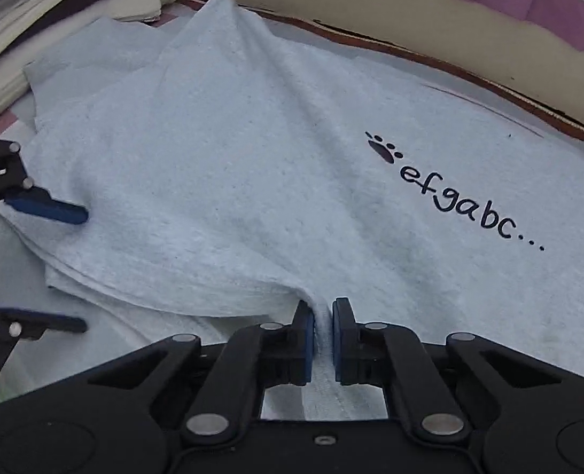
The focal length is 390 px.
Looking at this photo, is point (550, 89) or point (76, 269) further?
point (550, 89)

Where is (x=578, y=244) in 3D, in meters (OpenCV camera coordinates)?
(0.244, 0.009, 0.277)

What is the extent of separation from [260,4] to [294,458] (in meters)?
0.531

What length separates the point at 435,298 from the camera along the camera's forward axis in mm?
238

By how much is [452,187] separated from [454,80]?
0.473ft

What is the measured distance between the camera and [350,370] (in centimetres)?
9.7

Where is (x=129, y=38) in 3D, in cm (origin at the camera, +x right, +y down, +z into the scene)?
(-22.7, -26.5, 46.1)

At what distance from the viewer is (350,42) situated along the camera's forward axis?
42.3cm

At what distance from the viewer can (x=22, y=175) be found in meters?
0.218

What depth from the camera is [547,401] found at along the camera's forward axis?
0.055 meters

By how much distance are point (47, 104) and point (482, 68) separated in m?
0.499

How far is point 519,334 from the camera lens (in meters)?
0.234

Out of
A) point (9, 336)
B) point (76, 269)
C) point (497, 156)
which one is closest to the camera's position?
point (9, 336)

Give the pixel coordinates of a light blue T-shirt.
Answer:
(277, 170)

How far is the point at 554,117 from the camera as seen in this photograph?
1.083 feet

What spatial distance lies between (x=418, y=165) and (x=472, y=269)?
10.8cm

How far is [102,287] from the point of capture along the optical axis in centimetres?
22.6

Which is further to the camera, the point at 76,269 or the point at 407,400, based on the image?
the point at 76,269
